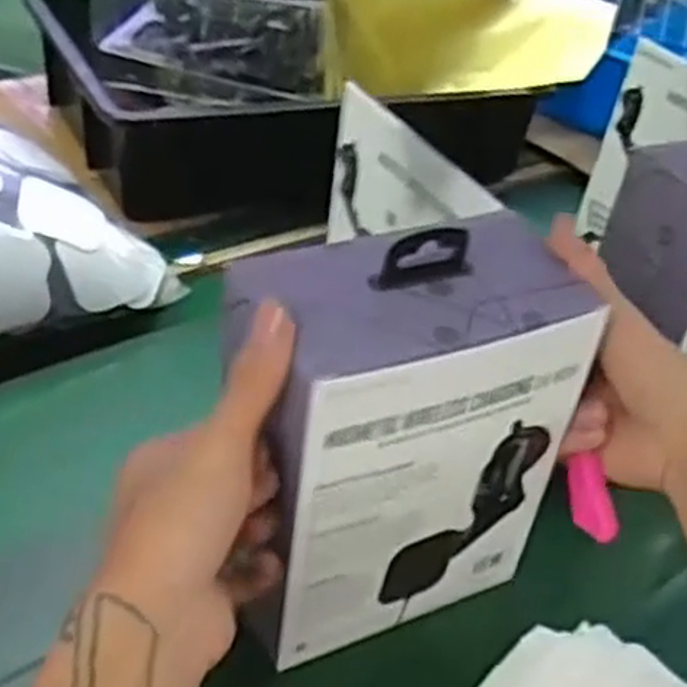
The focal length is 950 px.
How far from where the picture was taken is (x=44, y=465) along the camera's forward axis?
0.64 metres

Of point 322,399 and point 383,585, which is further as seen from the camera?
point 383,585

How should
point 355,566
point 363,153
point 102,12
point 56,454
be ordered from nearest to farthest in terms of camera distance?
1. point 355,566
2. point 363,153
3. point 56,454
4. point 102,12

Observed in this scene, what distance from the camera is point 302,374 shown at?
373mm

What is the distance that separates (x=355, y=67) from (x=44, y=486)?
0.53 metres

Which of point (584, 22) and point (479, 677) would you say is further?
point (584, 22)

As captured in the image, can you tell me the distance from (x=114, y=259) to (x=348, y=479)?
0.32 meters

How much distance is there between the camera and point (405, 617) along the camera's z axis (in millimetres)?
504

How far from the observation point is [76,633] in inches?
12.32

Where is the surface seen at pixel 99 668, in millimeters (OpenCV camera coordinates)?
(-80, 107, 309)

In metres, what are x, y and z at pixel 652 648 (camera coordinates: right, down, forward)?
(0.170, 0.168, 0.509)

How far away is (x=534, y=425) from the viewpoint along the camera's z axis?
0.45 metres

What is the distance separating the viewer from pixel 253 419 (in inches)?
14.48

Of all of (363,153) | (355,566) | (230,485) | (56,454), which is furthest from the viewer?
(56,454)

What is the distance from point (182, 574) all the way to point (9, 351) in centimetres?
33.5

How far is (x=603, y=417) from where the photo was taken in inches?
19.00

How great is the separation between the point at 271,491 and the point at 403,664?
0.488ft

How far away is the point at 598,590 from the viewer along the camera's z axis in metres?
0.53

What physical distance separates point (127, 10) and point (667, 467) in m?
0.60

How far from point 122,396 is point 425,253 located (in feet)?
1.07

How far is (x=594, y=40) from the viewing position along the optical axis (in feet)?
2.88

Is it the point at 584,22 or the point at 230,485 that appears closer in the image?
the point at 230,485

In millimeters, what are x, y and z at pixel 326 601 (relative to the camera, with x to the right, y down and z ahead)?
(-8, 126, 457)
